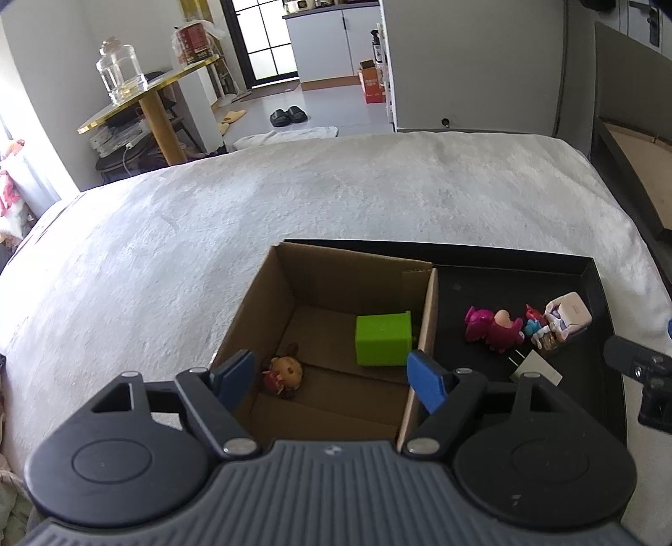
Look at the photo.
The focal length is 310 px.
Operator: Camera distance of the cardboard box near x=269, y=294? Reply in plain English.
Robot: Depth: 0.29 m.
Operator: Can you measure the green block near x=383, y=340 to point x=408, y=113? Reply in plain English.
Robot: I'd say 1.48 m.
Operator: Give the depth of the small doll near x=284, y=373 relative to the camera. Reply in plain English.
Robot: Depth: 0.27 m.
